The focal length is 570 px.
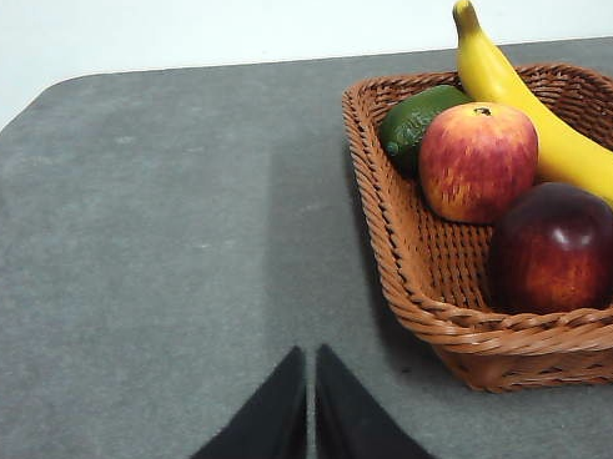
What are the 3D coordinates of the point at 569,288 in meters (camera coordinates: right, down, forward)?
(0.116, 0.026, 0.251)

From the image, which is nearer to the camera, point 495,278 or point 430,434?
point 430,434

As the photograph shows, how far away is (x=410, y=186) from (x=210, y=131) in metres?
0.223

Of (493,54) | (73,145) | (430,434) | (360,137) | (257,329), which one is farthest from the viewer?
(73,145)

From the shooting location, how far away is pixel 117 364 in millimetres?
288

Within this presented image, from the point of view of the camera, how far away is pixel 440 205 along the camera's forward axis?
34.8cm

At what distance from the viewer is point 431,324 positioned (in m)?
0.213

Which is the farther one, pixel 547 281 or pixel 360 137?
pixel 360 137

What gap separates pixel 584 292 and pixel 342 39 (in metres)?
0.512

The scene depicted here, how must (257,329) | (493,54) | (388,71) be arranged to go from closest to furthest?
(257,329) → (493,54) → (388,71)

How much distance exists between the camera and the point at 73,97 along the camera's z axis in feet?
2.110

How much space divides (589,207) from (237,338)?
0.599 ft

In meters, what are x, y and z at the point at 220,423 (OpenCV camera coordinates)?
(-0.038, 0.087, 0.254)

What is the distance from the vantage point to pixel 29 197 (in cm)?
43.9

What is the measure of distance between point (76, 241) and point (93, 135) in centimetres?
18.9

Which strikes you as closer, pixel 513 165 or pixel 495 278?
pixel 495 278

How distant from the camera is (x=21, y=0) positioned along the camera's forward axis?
2.119ft

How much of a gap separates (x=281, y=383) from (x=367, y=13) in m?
0.638

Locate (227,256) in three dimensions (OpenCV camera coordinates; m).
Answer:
(-0.050, 0.017, 0.360)

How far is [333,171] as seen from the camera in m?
0.449

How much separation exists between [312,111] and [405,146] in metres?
0.197

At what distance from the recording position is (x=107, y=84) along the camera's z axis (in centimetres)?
67.3

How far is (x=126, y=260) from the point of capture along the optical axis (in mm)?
362
